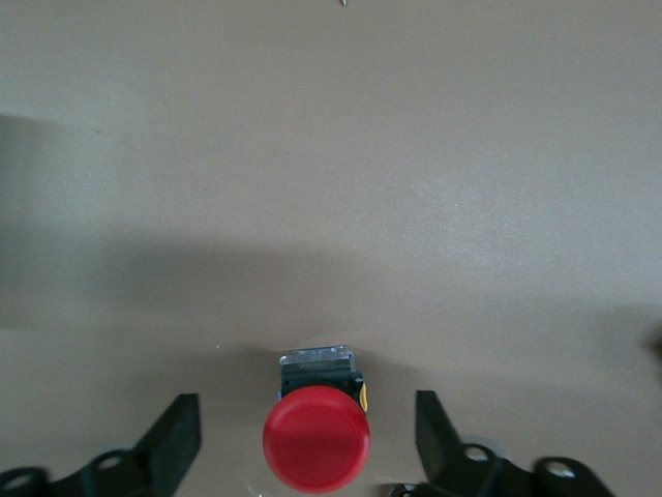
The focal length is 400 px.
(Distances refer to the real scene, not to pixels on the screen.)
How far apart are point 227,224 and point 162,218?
34mm

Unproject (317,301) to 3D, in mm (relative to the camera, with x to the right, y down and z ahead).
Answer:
(-9, 26, 214)

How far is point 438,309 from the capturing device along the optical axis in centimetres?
21.6

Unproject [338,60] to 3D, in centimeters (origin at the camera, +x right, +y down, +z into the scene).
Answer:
(0.2, -10.1, 21.0)

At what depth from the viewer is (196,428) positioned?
0.492 feet

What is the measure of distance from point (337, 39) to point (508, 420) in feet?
0.74

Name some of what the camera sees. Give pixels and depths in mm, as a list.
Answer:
- red button [316, 439]: 138 mm

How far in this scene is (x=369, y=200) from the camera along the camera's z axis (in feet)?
0.70

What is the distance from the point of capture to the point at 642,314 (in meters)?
0.22

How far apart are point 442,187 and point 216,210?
0.12 m

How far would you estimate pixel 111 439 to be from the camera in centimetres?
21.3

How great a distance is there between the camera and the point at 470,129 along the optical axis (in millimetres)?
214

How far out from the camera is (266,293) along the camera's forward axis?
0.21m

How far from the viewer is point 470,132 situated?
214mm

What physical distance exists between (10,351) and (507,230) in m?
0.27
